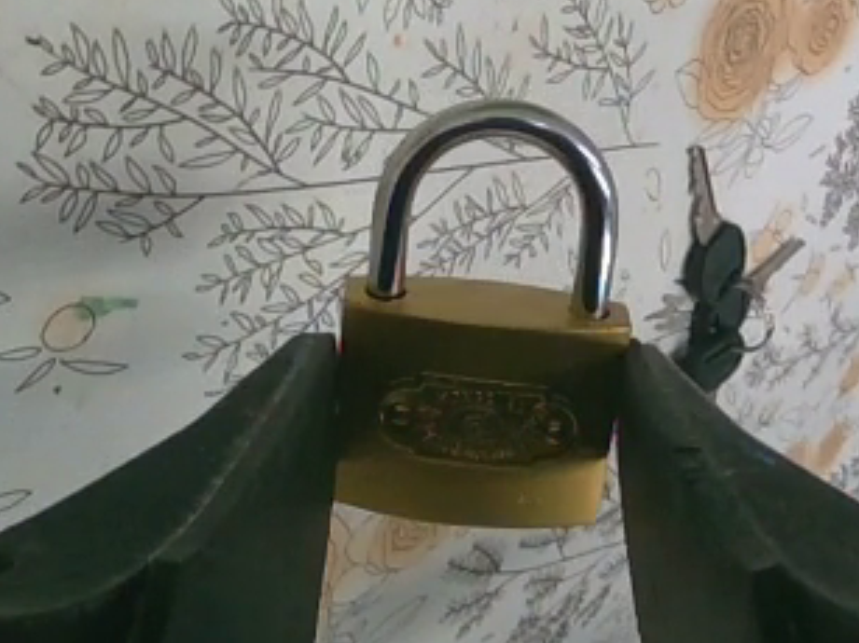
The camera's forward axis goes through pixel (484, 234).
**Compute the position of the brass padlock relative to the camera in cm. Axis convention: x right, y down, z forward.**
(-0.1, 1.9, 13.9)

